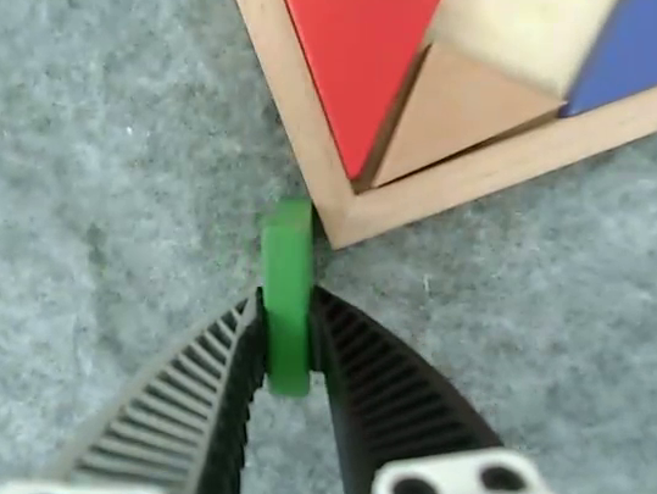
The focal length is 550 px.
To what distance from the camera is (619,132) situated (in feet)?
0.42

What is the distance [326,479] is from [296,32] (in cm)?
12.1

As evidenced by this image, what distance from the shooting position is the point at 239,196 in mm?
137

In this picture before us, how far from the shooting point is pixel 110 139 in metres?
0.13

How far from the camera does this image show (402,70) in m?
0.12

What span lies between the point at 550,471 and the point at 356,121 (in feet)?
0.38

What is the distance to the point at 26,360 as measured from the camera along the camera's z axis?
0.15 meters

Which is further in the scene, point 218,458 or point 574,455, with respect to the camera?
point 574,455

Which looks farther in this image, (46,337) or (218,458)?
(46,337)

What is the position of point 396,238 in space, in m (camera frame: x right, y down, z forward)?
(0.017, -0.002, 0.140)

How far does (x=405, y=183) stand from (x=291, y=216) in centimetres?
3.1

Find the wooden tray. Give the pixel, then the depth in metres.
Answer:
(305, 162), 0.131 metres

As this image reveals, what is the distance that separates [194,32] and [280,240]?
2.13 inches

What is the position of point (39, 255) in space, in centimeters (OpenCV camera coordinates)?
(-7.3, 0.2, 13.9)

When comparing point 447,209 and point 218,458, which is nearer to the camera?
point 218,458

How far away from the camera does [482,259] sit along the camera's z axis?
14.2 cm

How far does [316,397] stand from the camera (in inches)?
5.99

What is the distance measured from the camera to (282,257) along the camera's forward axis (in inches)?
4.46
